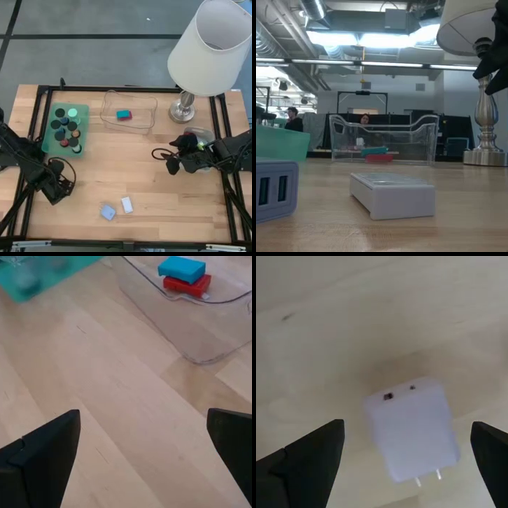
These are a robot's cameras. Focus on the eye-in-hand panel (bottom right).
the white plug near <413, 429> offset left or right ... right 0.4 centimetres
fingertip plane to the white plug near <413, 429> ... 0.8 centimetres
